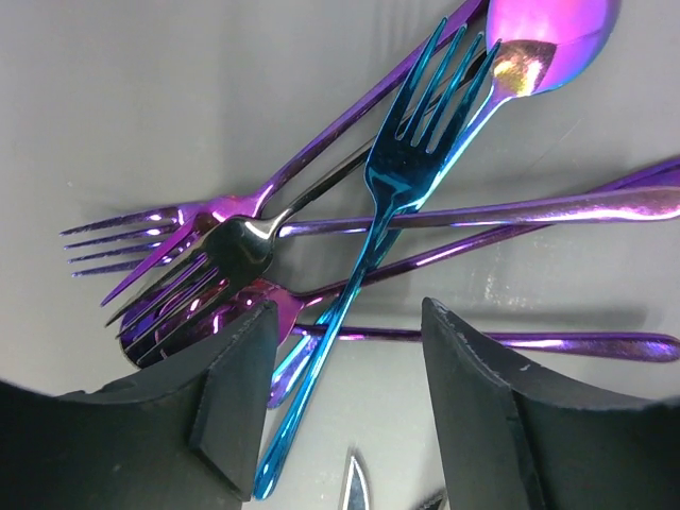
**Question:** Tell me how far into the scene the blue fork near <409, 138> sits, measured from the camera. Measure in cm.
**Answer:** About 13.2 cm.

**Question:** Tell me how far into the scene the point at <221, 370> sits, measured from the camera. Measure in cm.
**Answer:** About 8.6 cm.

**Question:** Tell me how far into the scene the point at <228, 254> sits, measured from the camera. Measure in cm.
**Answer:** About 14.7 cm.

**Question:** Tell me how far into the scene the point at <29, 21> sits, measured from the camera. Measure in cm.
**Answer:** About 14.2 cm.

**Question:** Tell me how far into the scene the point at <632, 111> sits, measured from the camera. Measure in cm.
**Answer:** About 14.1 cm.

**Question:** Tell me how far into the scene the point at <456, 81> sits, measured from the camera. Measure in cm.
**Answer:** About 13.0 cm.

